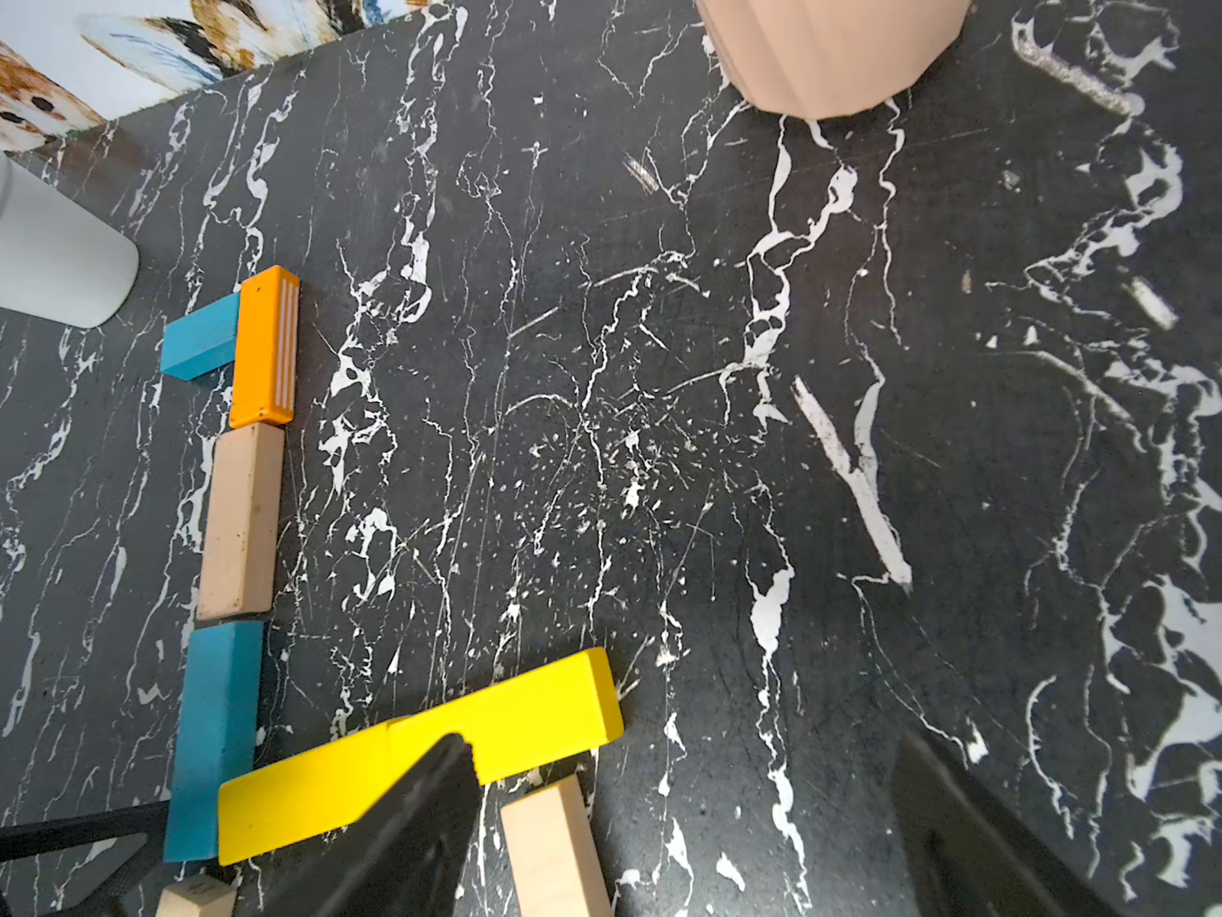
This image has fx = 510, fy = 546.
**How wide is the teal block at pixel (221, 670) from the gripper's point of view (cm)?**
Probably around 3.4 centimeters.

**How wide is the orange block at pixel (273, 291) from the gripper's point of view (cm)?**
Probably around 3.1 centimeters.

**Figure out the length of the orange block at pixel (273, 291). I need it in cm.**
It comes to about 8.7 centimeters.

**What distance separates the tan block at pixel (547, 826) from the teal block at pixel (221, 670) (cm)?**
~17.4 centimeters

